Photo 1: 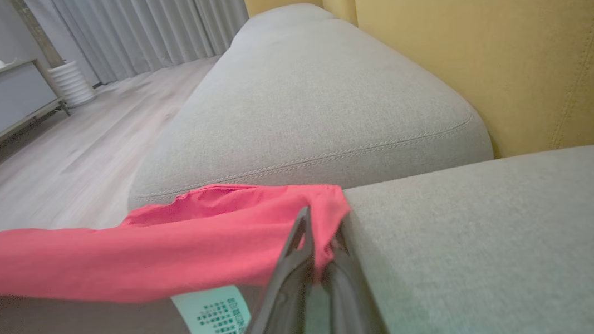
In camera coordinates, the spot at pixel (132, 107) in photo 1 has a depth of 219 centimetres.
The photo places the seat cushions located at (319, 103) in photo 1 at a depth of 43 centimetres.
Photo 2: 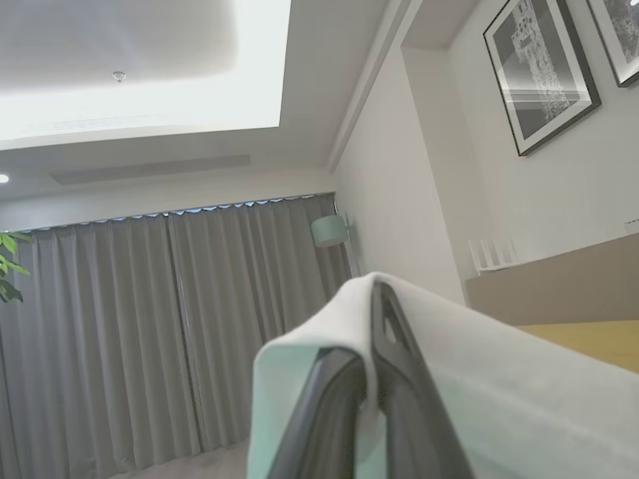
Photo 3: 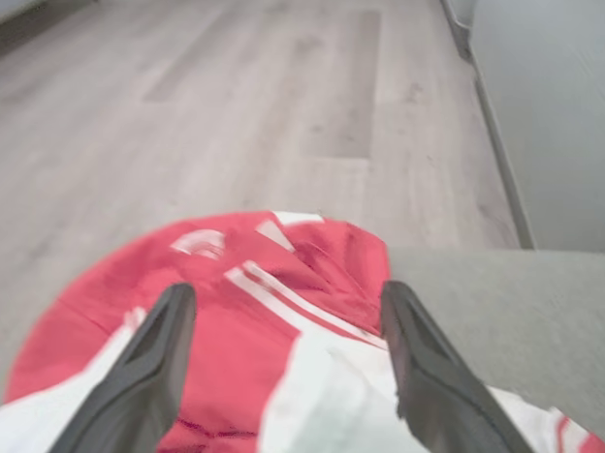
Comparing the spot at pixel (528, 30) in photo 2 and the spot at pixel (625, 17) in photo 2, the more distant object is the spot at pixel (528, 30) in photo 2.
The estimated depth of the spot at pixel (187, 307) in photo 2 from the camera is 344 centimetres.
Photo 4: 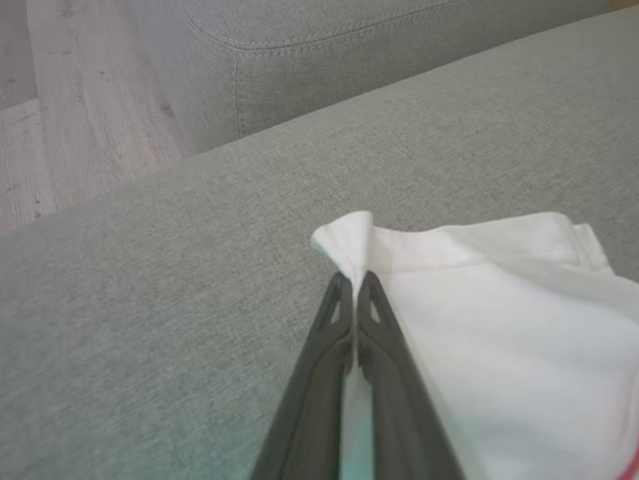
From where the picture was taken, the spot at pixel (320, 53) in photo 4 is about 28 centimetres away.
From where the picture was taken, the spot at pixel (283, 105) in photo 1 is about 45 centimetres away.
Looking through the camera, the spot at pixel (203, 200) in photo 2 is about 368 centimetres away.
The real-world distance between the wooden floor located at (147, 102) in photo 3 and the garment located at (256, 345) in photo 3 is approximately 141 centimetres.
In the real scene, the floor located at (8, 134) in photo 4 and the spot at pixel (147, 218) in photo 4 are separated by 82 centimetres, point to point.
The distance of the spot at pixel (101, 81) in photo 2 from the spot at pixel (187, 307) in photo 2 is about 181 centimetres.
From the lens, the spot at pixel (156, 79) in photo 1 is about 293 centimetres away.
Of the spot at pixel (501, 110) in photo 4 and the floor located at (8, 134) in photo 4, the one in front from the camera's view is the spot at pixel (501, 110) in photo 4.
